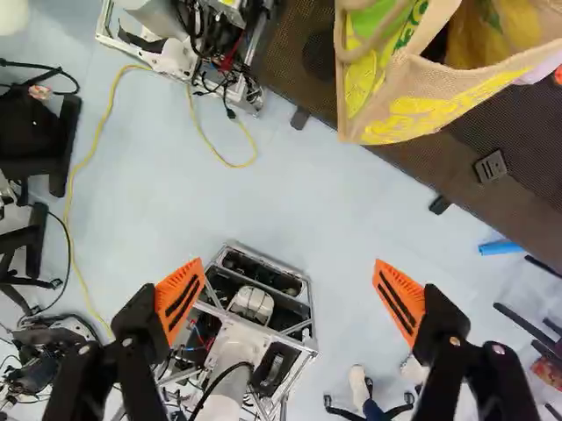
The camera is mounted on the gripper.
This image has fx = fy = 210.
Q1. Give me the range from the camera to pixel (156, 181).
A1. Estimated at 1.152 m.

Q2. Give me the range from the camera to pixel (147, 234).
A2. Estimated at 1.233 m.

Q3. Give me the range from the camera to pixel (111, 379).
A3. Estimated at 0.107 m.

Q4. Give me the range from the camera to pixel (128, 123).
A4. Estimated at 1.076 m.

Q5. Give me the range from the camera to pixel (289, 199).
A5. Estimated at 1.155 m.

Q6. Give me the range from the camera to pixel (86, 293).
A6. Estimated at 1.358 m.

